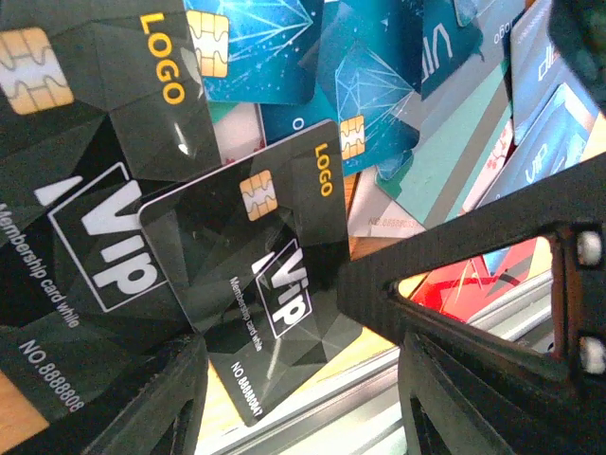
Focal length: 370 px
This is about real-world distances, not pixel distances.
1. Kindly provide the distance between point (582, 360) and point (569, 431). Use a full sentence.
Taking depth into account, point (582, 360) and point (569, 431) are 1.3 centimeters apart.
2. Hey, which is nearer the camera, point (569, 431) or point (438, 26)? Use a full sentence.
Depth-wise, of point (569, 431) and point (438, 26), the nearer is point (569, 431).
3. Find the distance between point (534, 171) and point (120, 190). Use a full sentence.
A straight line from point (534, 171) to point (120, 190) would be 19.1 centimeters long.
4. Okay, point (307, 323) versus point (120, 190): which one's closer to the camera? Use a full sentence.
Looking at point (307, 323) and point (120, 190), what sits nearer the lens is point (120, 190).
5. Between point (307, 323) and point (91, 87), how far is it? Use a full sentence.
In the real scene, point (91, 87) and point (307, 323) are separated by 8.5 centimeters, point to point.
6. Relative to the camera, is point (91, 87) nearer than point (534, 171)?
yep
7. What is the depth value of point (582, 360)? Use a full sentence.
Point (582, 360) sits 7.1 centimeters from the camera.
